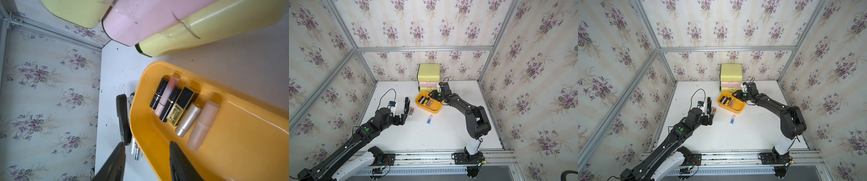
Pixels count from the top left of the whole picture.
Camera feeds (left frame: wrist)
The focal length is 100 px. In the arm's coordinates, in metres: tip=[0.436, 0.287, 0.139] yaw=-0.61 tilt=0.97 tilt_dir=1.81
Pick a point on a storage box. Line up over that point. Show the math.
Storage box: at (234, 141)
Where the gripper would land: (195, 128)
Error right in the image ≈ 0.046 m
Error up in the image ≈ -0.012 m
Image right, in the arm's axes = (cos(yaw), sin(yaw)) = (cos(-0.61), sin(-0.61)) = (0.820, -0.573)
Image up, in the arm's axes = (-sin(yaw), cos(yaw)) = (0.573, 0.820)
Move = error right * image right + error up * image up = 0.046 * (0.820, -0.573) + (-0.012) * (0.573, 0.820) = (0.031, -0.036) m
Goal = tip + move = (0.436, 0.287) + (0.031, -0.036) = (0.467, 0.251) m
Length of the move = sqrt(0.031^2 + (-0.036)^2) = 0.048 m
Lined up before moving (within 0.02 m)? 0.048 >= 0.02, so no
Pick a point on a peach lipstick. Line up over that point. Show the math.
Peach lipstick: at (203, 125)
Where the gripper would land: (195, 128)
Error right in the image ≈ 0.011 m
Error up in the image ≈ 0.007 m
Image right, in the arm's axes = (cos(yaw), sin(yaw)) = (cos(-0.61), sin(-0.61)) = (0.820, -0.573)
Image up, in the arm's axes = (-sin(yaw), cos(yaw)) = (0.573, 0.820)
Move = error right * image right + error up * image up = 0.011 * (0.820, -0.573) + 0.007 * (0.573, 0.820) = (0.013, -0.001) m
Goal = tip + move = (0.436, 0.287) + (0.013, -0.001) = (0.449, 0.286) m
Length of the move = sqrt(0.013^2 + (-0.001)^2) = 0.013 m
Lined up before moving (within 0.02 m)? 0.013 < 0.02, so yes
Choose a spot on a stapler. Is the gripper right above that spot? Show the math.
Stapler: at (122, 113)
Where the gripper would land: (195, 128)
Error right in the image ≈ -0.201 m
Error up in the image ≈ 0.008 m
Image right, in the arm's axes = (cos(yaw), sin(yaw)) = (cos(-0.61), sin(-0.61)) = (0.820, -0.573)
Image up, in the arm's axes = (-sin(yaw), cos(yaw)) = (0.573, 0.820)
Move = error right * image right + error up * image up = -0.201 * (0.820, -0.573) + 0.008 * (0.573, 0.820) = (-0.160, 0.122) m
Goal = tip + move = (0.436, 0.287) + (-0.160, 0.122) = (0.276, 0.409) m
Length of the move = sqrt((-0.160)^2 + 0.122^2) = 0.201 m
Lined up (within 0.02 m)? 0.201 >= 0.02, so no
